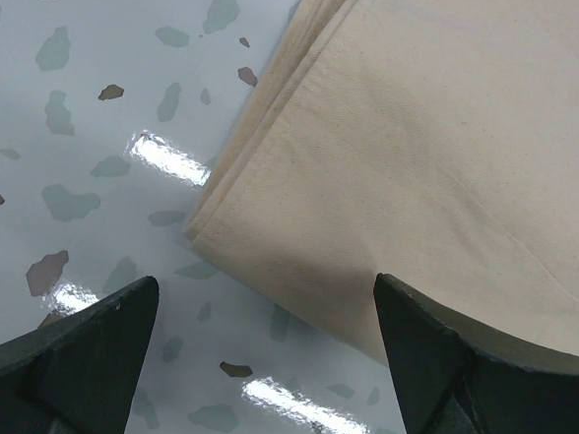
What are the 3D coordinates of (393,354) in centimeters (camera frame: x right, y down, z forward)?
(3.4, 4.5, 12.4)

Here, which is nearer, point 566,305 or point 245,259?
point 245,259

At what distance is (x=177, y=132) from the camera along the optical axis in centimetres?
16.3

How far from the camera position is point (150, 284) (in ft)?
0.449

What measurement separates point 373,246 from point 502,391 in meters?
0.112

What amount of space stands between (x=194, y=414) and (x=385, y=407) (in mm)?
85

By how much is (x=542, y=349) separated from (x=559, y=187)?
0.149m

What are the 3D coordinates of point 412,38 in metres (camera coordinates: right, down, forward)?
(0.058, -0.084, 0.180)

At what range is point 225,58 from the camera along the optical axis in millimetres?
168

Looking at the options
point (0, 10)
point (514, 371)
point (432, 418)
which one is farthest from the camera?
point (0, 10)

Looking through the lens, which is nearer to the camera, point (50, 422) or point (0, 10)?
point (50, 422)

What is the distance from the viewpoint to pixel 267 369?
0.544 ft

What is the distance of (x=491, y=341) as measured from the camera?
0.082 metres

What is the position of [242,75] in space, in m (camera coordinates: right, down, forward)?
(-0.021, -0.062, 0.169)

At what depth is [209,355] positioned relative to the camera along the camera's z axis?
0.162 metres

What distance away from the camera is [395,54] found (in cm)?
17.8

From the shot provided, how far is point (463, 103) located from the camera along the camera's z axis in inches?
7.25

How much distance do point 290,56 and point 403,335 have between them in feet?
0.414

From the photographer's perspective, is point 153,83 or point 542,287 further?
point 542,287

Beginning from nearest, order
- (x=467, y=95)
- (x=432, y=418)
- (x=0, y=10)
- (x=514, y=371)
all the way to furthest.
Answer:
(x=514, y=371) < (x=432, y=418) < (x=0, y=10) < (x=467, y=95)

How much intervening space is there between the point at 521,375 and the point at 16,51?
0.644ft

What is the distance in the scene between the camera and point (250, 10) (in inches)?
6.71

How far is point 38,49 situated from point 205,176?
0.084 metres
